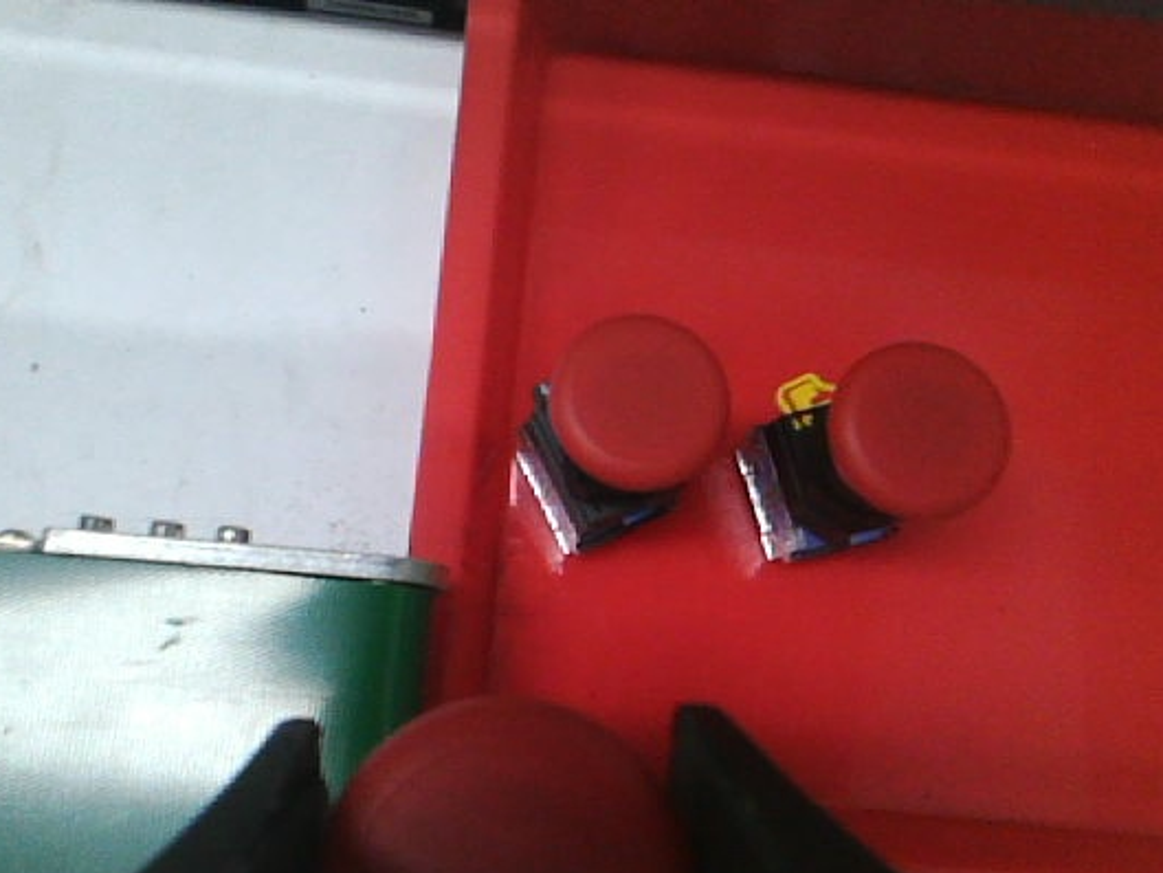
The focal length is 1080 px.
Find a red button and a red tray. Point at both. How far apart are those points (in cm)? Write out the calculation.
Red button: at (638, 401), depth: about 22.4 cm
Red tray: at (975, 682), depth: about 28.9 cm
Difference across the image: about 12.0 cm
Depth difference = 28.9 - 22.4 = 6.5 cm
Straight-line distance = sqrt(difference across the image^2 + depth difference^2) = sqrt(12.0^2 + 6.5^2) = 13.6 cm
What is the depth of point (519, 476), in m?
0.293
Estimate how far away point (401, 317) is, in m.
0.307
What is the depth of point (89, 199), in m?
0.309
